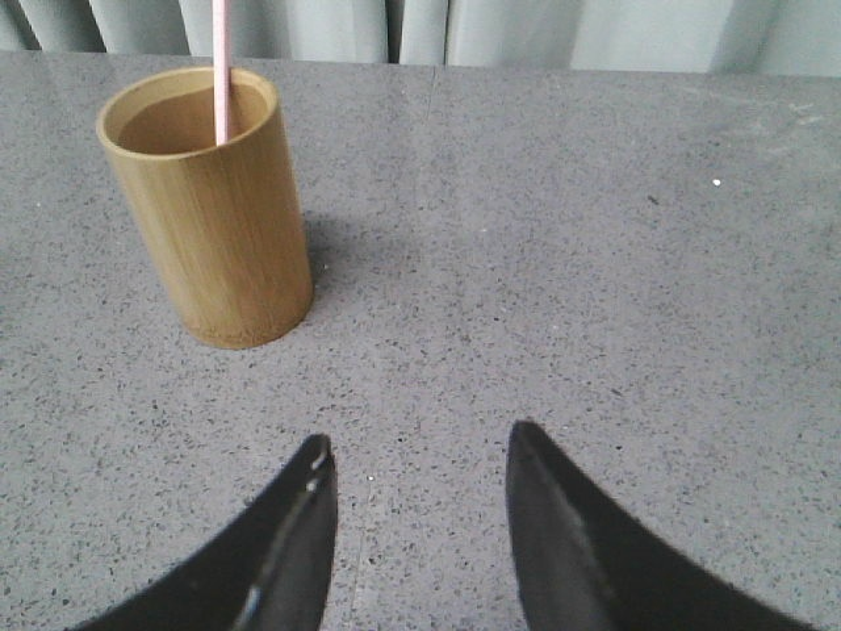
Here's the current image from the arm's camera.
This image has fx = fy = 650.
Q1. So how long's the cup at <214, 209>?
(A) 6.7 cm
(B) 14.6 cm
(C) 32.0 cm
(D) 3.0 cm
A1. B

